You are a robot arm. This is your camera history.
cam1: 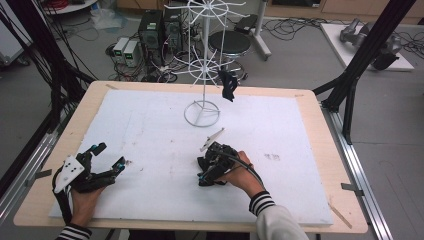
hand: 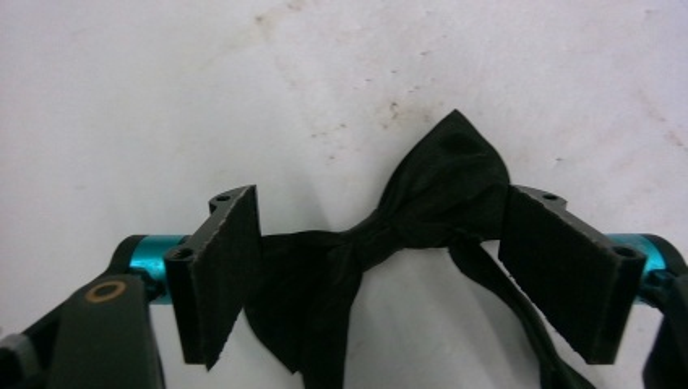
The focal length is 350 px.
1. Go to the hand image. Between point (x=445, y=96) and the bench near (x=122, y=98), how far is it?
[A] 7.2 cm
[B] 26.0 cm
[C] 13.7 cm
C
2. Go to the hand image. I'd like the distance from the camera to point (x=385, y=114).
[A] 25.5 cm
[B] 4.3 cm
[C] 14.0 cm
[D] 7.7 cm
C
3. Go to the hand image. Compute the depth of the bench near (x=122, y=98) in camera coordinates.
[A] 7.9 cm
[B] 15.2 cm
B
